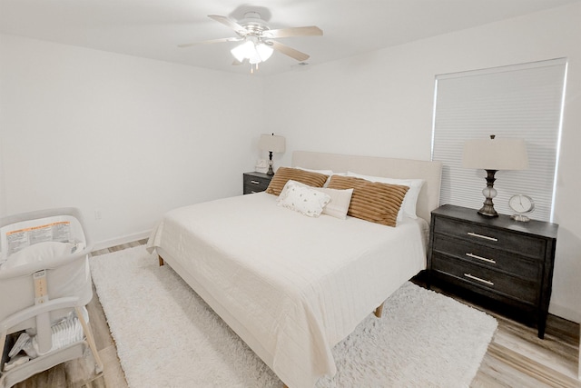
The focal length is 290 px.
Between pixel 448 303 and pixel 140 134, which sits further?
pixel 140 134

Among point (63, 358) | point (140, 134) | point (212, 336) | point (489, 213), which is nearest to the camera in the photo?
point (63, 358)

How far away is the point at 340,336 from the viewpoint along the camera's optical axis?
173 centimetres

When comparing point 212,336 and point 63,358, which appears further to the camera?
point 212,336

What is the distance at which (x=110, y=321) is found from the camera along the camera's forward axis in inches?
87.9

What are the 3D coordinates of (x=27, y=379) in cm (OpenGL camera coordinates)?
(-157, -110, -173)

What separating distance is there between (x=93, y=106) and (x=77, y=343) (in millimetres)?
2794

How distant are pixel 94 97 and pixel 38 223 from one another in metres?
2.00

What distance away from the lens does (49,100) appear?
315 centimetres

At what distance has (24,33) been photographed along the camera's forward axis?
2.82m

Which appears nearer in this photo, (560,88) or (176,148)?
(560,88)

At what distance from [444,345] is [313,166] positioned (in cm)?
266

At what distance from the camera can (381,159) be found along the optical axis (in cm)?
335

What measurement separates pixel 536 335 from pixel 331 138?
287 cm

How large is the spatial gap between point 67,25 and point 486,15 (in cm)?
363

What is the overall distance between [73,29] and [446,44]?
3559 mm

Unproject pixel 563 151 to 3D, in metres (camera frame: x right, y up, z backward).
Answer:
(2.15, 0.34, -2.28)

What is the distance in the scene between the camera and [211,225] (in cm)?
253

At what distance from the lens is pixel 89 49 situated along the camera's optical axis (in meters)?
3.33

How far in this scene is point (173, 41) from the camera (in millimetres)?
3043

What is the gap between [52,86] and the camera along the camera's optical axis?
3.15 m

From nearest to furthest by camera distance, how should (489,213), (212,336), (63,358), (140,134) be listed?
(63,358) → (212,336) → (489,213) → (140,134)

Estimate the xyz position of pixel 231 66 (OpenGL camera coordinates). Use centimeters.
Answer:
(-86, 184, -419)
